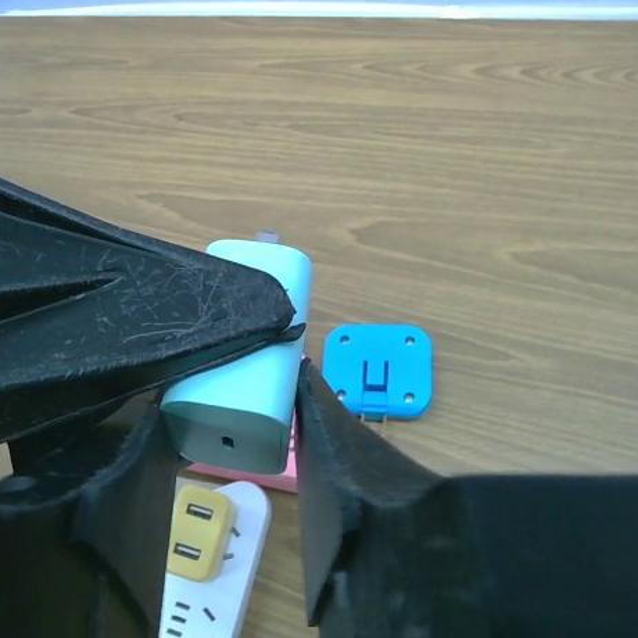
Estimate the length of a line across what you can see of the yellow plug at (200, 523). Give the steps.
Physical size ≈ 3.9 cm
Edge pixels: (183, 577), (211, 490)
Size in pixels = √((211 - 183)² + (577 - 490)²) = 91 px
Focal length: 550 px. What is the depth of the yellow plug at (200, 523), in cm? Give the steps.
Depth = focal length × physical size / size in pixels = 550 × 3.9 / 91 = 23.6 cm
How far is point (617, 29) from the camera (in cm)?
42.4
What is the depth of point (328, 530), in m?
0.074
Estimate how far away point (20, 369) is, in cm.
10.1
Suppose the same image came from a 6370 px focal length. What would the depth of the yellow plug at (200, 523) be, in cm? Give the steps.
Depth = focal length × physical size / size in pixels = 6370 × 3.9 / 91 = 273.0 cm
